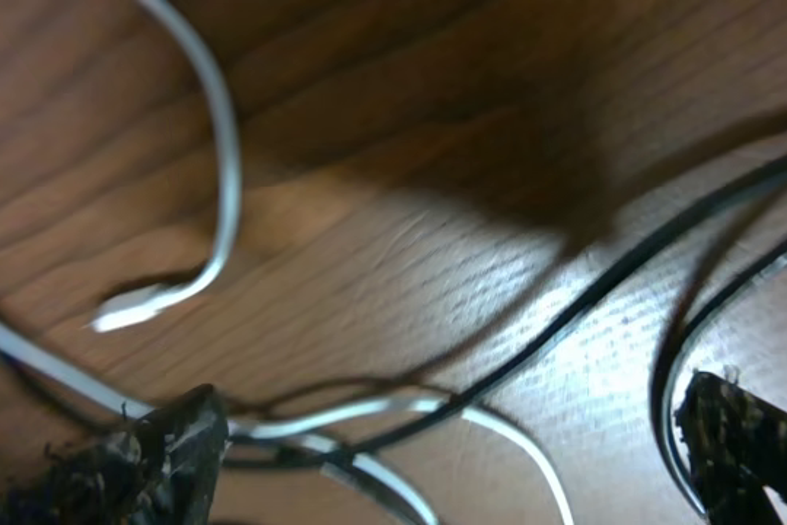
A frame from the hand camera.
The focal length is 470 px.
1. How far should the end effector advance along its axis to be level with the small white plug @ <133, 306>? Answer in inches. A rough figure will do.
2 in
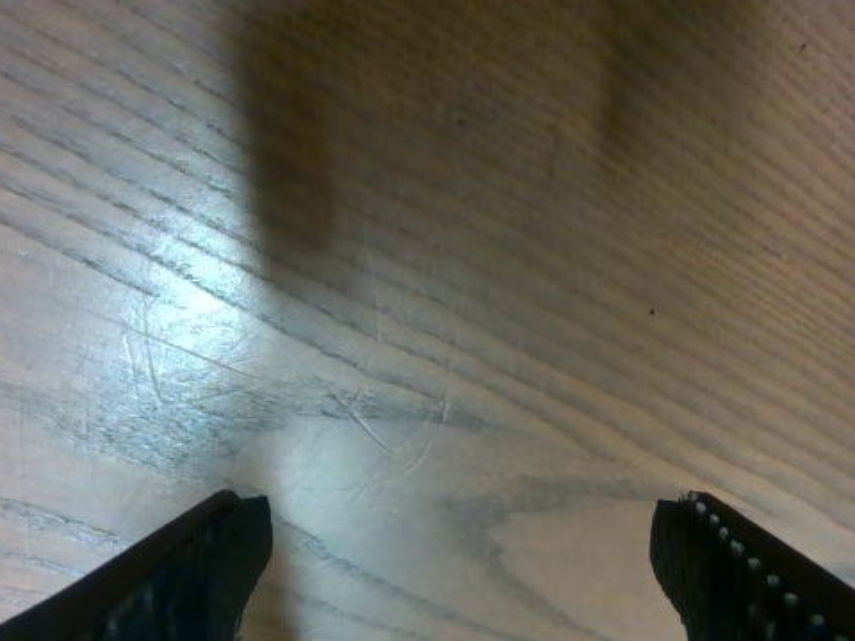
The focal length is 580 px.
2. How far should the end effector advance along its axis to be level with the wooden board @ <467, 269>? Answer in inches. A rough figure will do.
3 in
